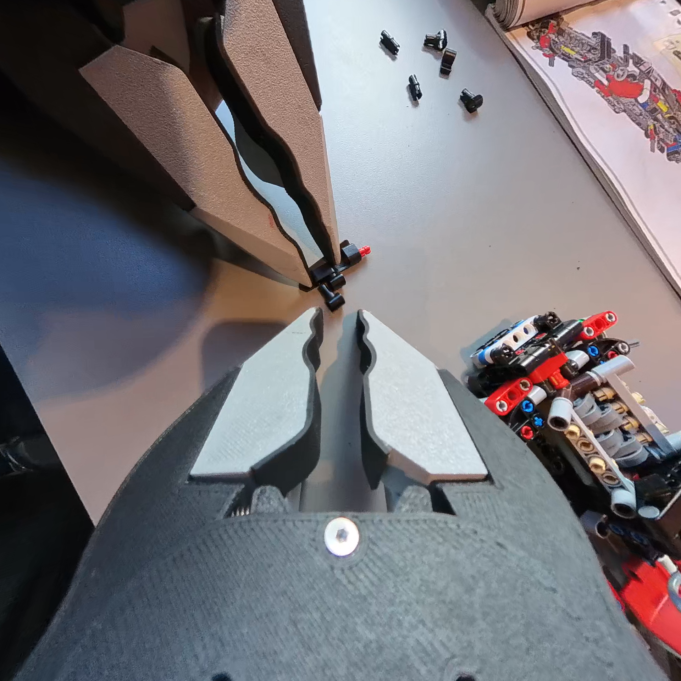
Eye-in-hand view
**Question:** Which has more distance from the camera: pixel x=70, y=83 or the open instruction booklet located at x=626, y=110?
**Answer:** The open instruction booklet located at x=626, y=110

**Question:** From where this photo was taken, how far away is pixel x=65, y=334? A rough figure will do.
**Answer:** 13 centimetres

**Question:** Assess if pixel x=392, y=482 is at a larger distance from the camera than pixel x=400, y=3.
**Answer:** No

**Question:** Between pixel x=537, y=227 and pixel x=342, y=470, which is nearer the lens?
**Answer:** Pixel x=342, y=470

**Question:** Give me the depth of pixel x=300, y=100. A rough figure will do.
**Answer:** 11 centimetres

